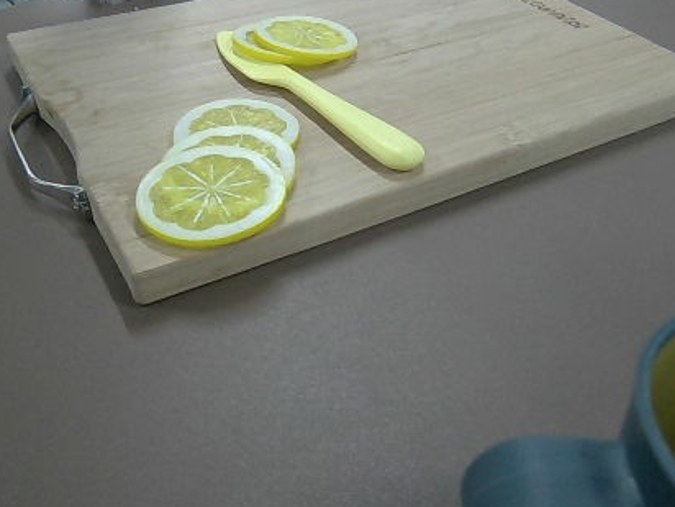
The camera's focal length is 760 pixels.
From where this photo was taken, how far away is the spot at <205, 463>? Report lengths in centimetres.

23.7 cm

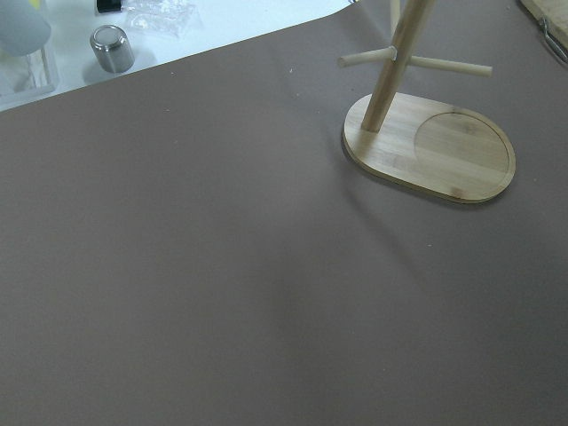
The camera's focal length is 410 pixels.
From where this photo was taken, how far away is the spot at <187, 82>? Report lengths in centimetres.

55.2 cm

